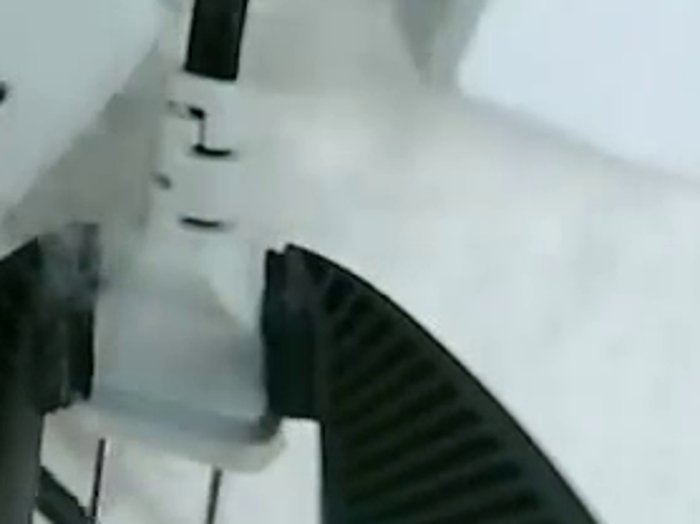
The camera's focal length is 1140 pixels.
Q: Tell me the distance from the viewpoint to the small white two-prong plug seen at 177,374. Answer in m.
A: Maybe 0.122 metres.
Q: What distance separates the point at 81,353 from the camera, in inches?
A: Around 4.7 inches.
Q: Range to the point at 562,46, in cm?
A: Approximately 11.9 centimetres.
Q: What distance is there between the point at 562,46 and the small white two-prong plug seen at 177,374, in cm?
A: Looks like 5.2 centimetres.
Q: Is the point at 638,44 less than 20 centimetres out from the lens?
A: Yes
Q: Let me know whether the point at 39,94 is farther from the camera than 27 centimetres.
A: No
